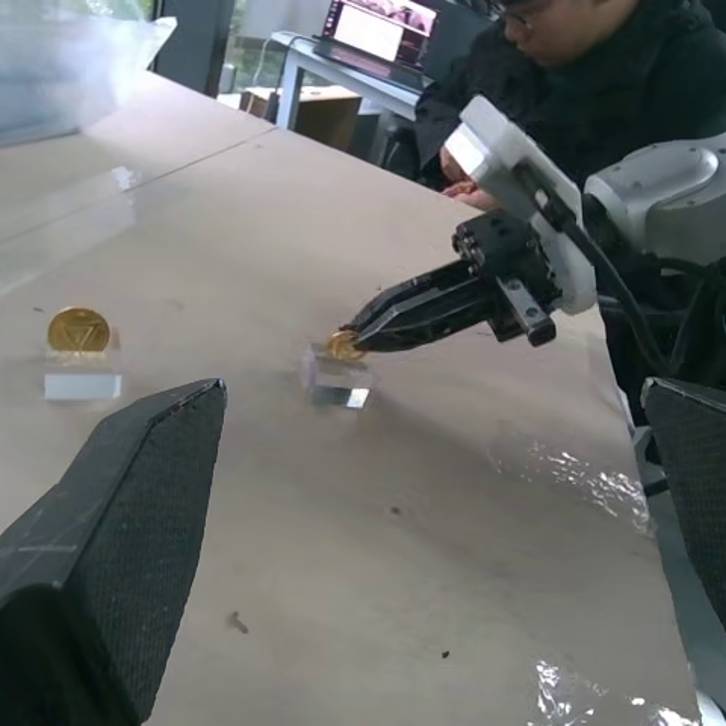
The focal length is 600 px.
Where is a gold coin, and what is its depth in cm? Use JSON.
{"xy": [76, 331], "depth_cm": 24.3}
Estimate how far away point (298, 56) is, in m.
1.441
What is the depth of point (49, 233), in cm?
34.2
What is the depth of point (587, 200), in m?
0.292
